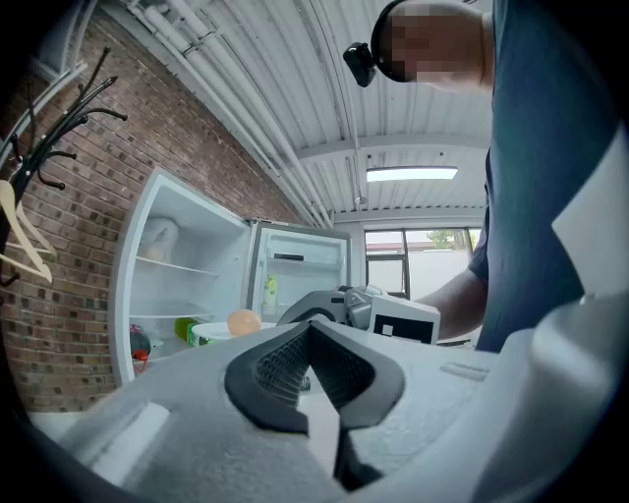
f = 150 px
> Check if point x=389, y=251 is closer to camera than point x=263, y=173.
nope
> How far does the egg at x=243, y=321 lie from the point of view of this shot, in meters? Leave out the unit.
0.19
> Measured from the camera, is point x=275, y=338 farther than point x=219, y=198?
nope
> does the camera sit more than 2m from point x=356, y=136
nope
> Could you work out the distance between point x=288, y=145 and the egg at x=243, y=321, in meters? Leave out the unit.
1.66
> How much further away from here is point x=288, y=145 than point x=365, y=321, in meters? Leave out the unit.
1.20
